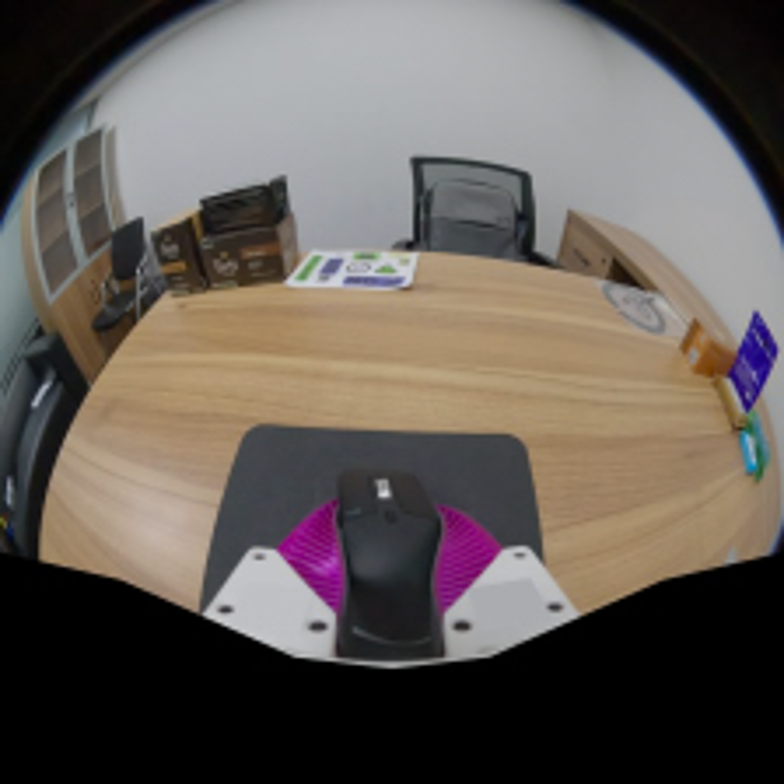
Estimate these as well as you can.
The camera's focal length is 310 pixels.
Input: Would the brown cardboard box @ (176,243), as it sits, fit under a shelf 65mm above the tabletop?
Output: No
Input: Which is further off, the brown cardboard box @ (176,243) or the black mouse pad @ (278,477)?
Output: The farther one is the brown cardboard box.
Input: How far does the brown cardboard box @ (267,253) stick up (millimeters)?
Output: I'd say 93mm.
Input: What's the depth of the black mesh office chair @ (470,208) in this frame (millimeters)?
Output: Its depth is about 769mm.
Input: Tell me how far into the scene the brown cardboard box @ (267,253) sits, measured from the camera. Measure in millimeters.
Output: The depth is 414mm.
